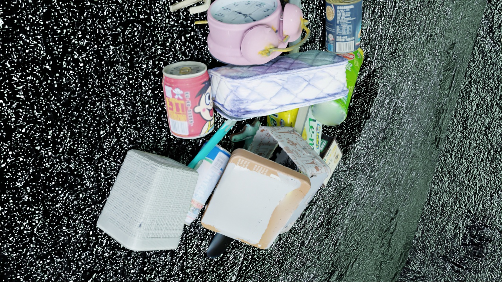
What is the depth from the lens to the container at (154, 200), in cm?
50.2
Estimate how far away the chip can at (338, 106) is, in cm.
77.8
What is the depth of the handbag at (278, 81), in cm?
53.6
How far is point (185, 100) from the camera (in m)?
0.475
